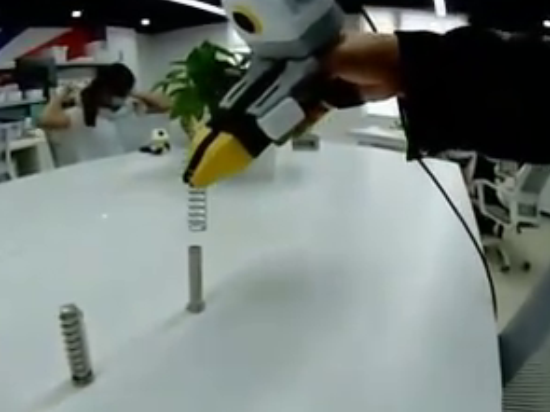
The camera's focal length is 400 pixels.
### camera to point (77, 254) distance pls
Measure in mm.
Its depth is about 446 millimetres.

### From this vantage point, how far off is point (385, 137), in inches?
It's about 125.8 inches away.

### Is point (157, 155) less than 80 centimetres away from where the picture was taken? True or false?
false

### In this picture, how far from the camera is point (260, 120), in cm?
Approximately 27.9 centimetres.

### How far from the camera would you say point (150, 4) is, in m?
5.912 metres.

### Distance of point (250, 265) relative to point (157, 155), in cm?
It comes to 102.5 centimetres.

